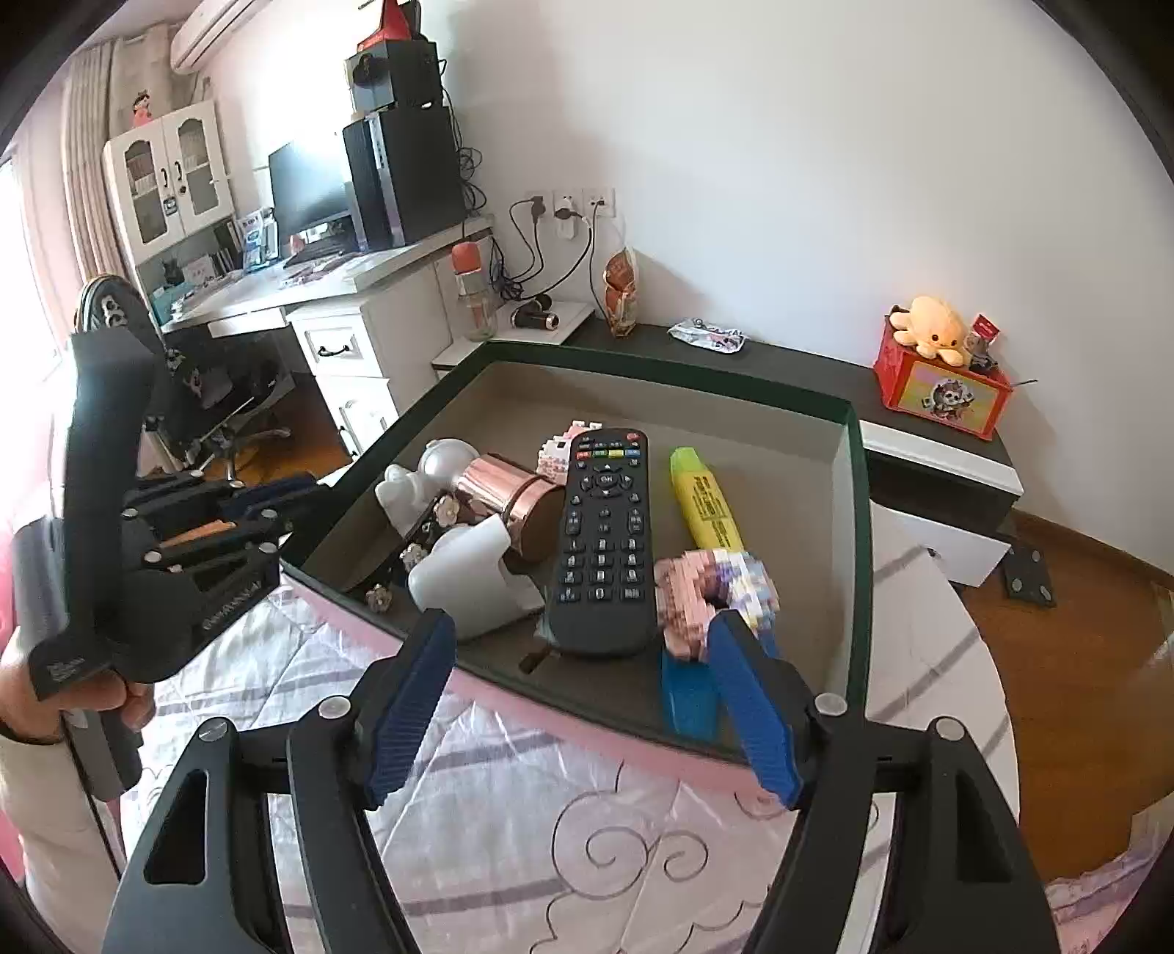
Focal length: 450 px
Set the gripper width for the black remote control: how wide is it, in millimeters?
41 millimetres
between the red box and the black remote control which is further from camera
The red box
